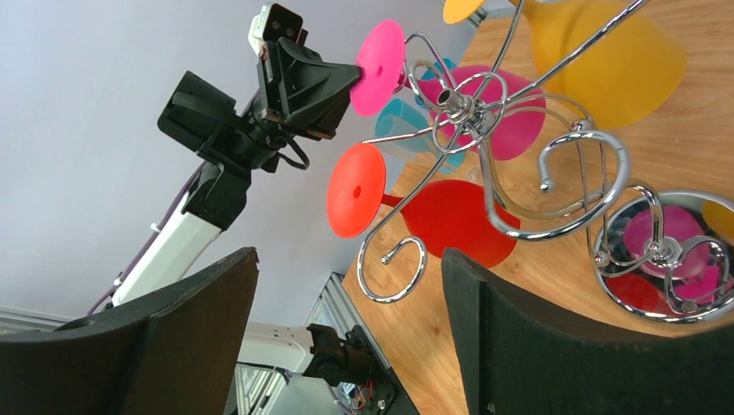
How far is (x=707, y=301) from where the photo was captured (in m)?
0.336

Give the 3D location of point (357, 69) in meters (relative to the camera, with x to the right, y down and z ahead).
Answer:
(-0.005, -0.115, 0.313)

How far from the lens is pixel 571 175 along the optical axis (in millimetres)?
512

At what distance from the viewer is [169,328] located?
81 millimetres

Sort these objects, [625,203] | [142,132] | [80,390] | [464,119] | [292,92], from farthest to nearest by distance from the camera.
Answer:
[142,132] → [625,203] → [292,92] → [464,119] → [80,390]

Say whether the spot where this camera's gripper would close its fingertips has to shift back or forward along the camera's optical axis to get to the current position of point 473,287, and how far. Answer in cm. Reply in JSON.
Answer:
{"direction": "back", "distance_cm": 4.4}

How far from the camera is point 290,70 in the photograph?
1.209ft

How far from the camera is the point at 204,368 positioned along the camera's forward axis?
0.324 feet

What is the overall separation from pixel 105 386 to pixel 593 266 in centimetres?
49.7

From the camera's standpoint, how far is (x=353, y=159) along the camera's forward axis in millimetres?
293

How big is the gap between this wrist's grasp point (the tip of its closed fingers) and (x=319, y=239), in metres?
0.798

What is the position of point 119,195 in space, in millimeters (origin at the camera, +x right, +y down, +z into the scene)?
(-491, -19, 740)

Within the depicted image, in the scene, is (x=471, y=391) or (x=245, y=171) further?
(x=245, y=171)

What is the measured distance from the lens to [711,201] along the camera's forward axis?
1.175 feet

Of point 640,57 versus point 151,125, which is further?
point 151,125

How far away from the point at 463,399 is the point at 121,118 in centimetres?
76.3

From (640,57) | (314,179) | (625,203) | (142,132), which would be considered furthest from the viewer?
(314,179)

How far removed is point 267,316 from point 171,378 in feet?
3.053

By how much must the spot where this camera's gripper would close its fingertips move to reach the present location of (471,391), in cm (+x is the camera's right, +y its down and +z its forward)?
(3.7, 3.5, -4.2)

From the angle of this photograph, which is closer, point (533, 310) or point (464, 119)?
point (533, 310)

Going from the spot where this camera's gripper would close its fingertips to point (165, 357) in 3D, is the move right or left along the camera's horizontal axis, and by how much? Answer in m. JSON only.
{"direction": "left", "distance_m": 0.037}

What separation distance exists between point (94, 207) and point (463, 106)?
0.784 m

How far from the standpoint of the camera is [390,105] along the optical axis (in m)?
0.691

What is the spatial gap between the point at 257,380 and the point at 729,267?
1140 millimetres

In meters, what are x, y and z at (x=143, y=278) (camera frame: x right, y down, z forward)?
(-0.277, 0.093, 0.464)

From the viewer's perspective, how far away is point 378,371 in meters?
0.681

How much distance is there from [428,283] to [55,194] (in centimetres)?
72.3
